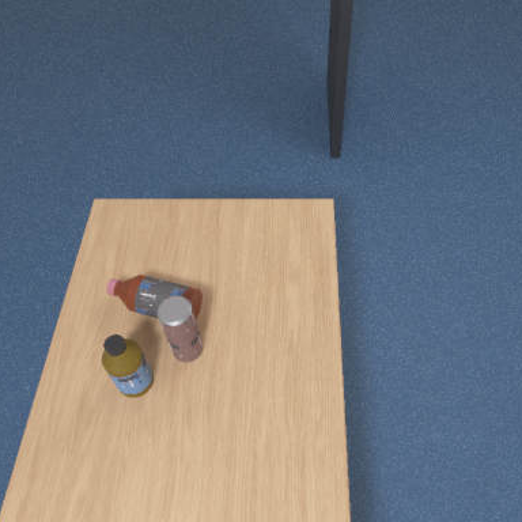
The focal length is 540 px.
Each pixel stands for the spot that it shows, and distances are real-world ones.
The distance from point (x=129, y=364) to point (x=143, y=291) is 0.16 m.
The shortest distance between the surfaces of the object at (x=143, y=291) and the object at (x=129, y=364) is 0.08 m.
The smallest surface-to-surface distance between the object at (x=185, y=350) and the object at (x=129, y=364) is 0.04 m.
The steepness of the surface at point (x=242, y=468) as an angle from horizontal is 0 degrees.
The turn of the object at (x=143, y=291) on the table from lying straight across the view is 18 degrees.
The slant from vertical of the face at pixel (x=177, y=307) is 90 degrees.
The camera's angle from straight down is 36 degrees.
